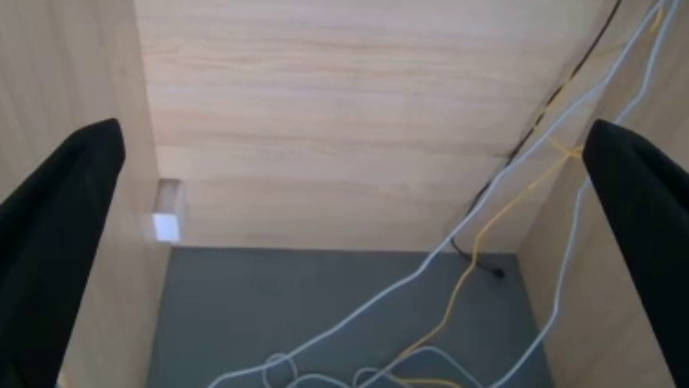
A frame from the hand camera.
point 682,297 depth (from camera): 96 millimetres
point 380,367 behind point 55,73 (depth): 649 millimetres
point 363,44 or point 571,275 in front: Point 363,44
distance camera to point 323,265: 1327 millimetres
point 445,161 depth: 1164 millimetres
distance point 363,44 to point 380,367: 639 millimetres
